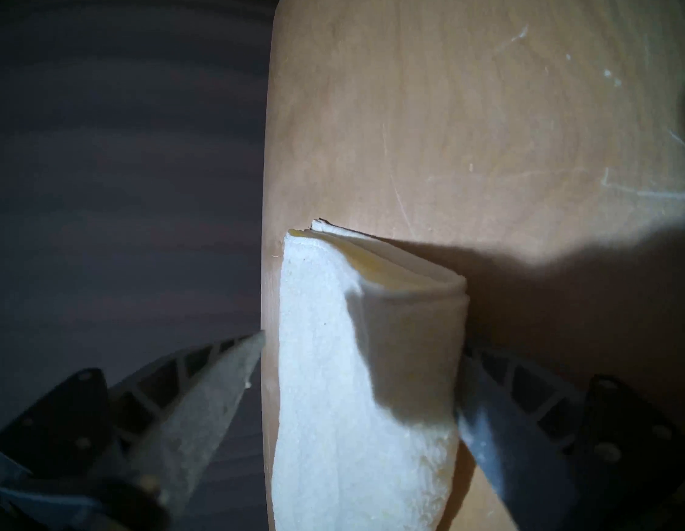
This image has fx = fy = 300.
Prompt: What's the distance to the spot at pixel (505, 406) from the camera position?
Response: Depth: 0.068 m.

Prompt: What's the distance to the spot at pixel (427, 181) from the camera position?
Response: Depth: 0.121 m.

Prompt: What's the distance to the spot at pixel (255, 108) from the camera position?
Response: Depth: 0.846 m.

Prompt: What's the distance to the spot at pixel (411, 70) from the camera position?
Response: Depth: 0.125 m.

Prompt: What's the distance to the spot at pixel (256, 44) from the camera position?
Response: Depth: 0.805 m.

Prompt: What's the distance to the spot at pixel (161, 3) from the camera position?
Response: Depth: 0.663 m.

